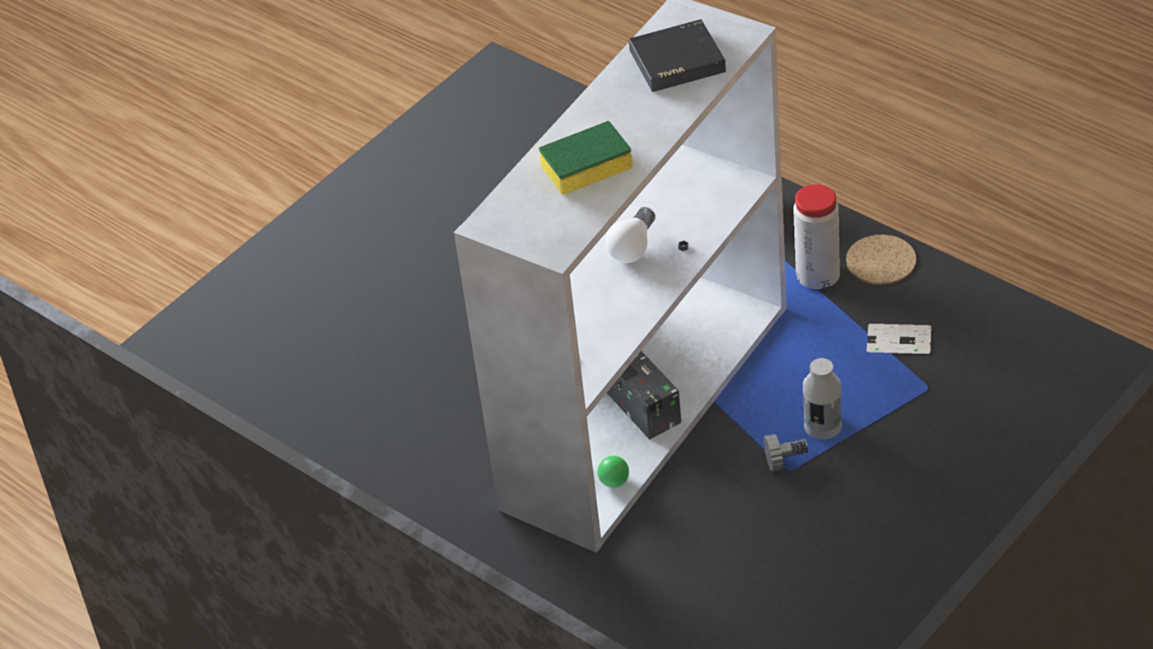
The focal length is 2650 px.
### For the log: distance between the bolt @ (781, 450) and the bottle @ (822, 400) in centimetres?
It's about 8 centimeters.

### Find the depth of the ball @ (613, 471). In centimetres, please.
346 centimeters or so.

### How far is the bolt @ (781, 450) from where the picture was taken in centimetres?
It's about 349 centimeters away.

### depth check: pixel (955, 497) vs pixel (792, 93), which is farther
Pixel (792, 93) is more distant.

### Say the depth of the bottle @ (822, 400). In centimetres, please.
Roughly 348 centimeters.

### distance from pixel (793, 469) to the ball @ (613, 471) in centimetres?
That's roughly 24 centimeters.

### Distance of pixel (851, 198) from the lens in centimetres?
Maybe 478 centimeters.

